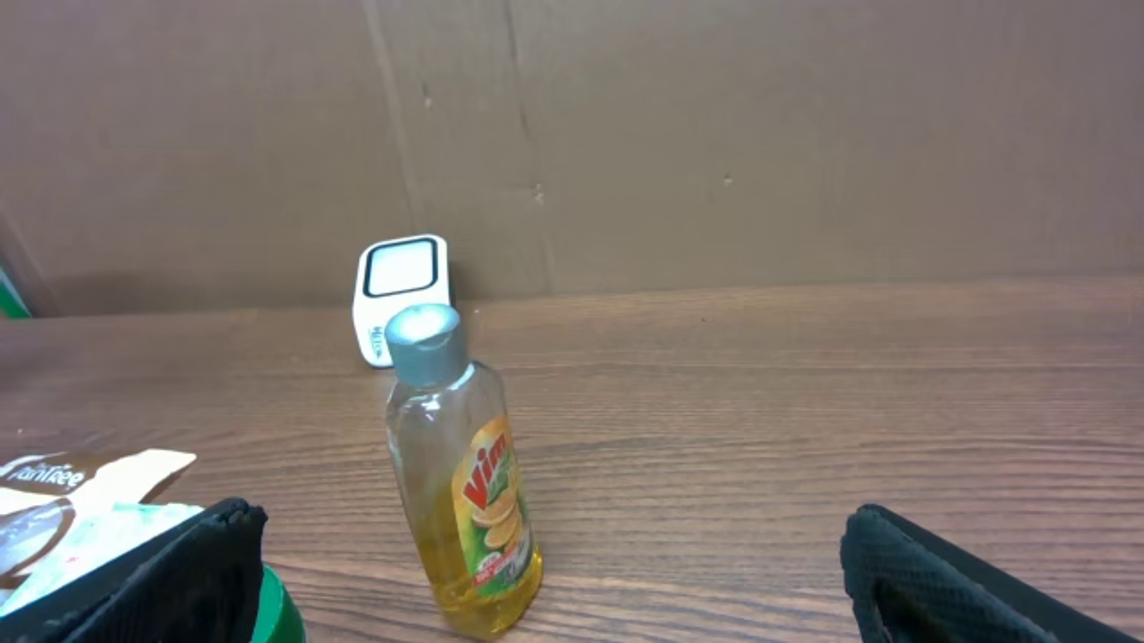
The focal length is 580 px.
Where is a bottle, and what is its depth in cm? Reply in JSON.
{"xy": [447, 418], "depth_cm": 23.6}
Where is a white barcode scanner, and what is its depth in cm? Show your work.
Position in the image: (403, 265)
Opposite edges: (353, 305), (449, 297)
Size in pixels = sqrt((449 - 353)^2 + (305 - 297)^2) = 96 px
True size: about 9.0 cm
Depth = focal length * true size / size in pixels = 580 * 9.0 / 96 = 54.4 cm
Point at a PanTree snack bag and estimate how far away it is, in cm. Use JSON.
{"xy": [61, 488], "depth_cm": 40.0}
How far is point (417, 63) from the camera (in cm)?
57.6
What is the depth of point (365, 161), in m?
0.637
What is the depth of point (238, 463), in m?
0.440
